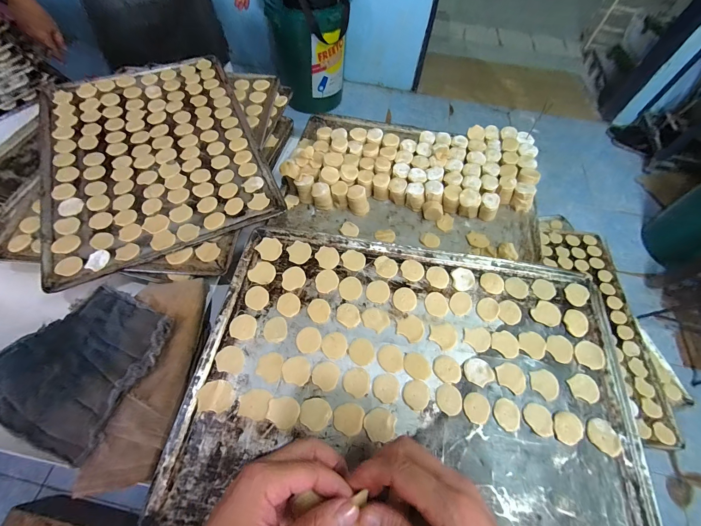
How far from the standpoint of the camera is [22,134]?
53.1 cm

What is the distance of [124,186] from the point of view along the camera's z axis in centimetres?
46.8

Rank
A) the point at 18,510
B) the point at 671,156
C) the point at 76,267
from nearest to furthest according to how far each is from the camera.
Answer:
the point at 76,267, the point at 18,510, the point at 671,156

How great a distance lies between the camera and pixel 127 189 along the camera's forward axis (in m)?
0.465

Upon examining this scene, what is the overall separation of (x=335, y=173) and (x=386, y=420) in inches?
14.89

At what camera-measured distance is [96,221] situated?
43.5 centimetres

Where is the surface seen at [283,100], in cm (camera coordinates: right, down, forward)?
(-13.3, -32.3, 58.3)

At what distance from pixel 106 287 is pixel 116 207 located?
0.120 m

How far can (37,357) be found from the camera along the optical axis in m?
0.356

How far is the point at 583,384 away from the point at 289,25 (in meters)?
1.891

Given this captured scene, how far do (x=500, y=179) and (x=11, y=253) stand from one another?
2.461 feet

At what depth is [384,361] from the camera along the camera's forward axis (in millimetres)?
336

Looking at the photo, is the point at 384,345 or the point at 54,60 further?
the point at 54,60

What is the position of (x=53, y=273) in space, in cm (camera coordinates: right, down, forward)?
(-39.1, 1.4, 38.7)

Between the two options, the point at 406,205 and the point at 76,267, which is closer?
the point at 76,267

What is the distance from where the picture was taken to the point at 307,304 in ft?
1.200

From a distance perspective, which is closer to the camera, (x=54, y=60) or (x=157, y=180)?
(x=157, y=180)

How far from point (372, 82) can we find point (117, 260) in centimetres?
211.0

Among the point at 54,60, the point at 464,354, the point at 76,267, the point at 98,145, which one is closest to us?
the point at 464,354

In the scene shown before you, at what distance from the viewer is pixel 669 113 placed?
1684 mm

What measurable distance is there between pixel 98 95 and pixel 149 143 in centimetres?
18.2

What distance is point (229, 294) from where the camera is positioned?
363mm

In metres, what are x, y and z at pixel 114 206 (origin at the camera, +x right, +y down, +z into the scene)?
(-0.358, -0.085, 0.445)
